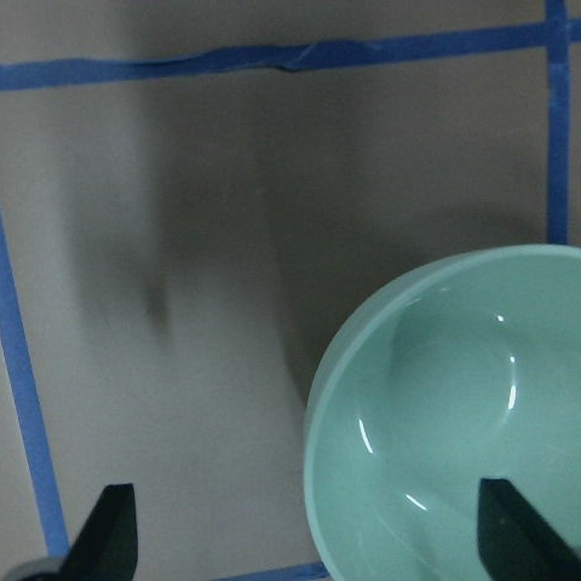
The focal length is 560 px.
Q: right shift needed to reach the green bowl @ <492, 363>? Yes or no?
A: Yes
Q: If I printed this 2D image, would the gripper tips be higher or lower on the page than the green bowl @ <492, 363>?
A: Lower
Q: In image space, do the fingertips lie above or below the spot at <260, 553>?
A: Above
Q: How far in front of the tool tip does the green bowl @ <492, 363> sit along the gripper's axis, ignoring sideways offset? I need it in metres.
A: 0.070 metres
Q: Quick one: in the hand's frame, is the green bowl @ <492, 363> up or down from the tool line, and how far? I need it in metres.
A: 0.021 metres up
